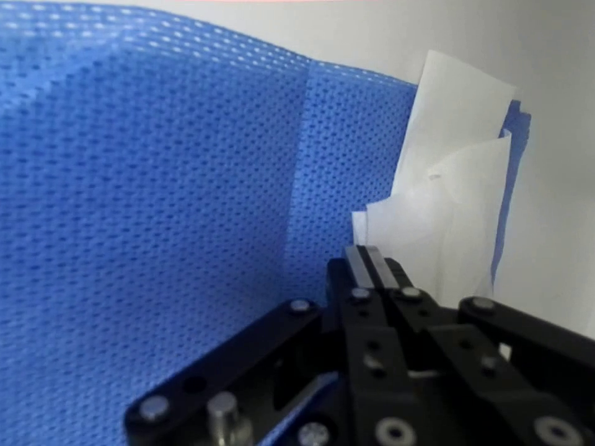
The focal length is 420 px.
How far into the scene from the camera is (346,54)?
187 mm

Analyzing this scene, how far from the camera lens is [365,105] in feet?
0.64

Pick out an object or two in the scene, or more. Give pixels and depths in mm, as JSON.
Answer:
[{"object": "blue cloth", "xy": [166, 186], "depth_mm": 150}, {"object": "napkin", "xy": [460, 207], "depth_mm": 233}]

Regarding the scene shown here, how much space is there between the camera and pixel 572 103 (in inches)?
12.36

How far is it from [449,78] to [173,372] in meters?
0.19

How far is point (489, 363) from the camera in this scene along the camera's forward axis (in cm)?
9.0

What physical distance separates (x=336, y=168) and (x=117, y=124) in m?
0.10

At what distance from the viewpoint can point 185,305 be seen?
16.9cm

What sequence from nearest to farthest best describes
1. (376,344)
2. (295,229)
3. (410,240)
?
(376,344)
(295,229)
(410,240)

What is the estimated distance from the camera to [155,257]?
15.5 cm

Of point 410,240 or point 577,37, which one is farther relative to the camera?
point 577,37

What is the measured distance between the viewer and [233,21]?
15.3 cm

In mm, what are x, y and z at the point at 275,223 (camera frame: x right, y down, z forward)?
(-10, 0, 190)

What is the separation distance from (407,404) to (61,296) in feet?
0.38

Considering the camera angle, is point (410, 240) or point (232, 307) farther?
point (410, 240)

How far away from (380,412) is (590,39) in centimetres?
33.6

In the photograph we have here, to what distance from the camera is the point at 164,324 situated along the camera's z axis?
165mm

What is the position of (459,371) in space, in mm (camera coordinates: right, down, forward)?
(33, 30, 88)
